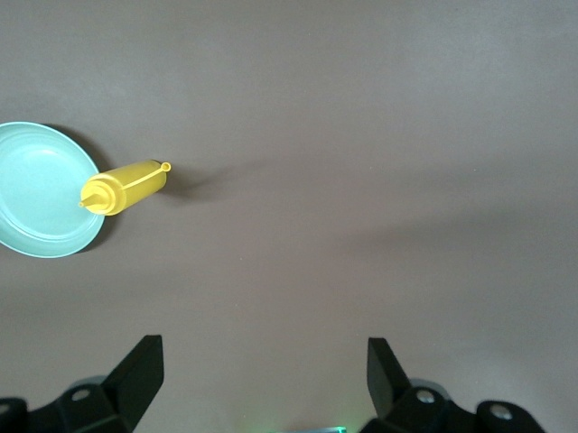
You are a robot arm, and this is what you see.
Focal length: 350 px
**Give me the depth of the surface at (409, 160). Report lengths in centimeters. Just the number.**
51.3

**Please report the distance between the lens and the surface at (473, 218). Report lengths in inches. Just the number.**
21.2

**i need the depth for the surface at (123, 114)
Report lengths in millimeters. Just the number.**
491

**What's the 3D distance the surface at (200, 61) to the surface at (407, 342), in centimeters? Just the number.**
55.1

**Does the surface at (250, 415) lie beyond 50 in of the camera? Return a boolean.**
False

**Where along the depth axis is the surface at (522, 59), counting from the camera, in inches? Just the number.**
18.8

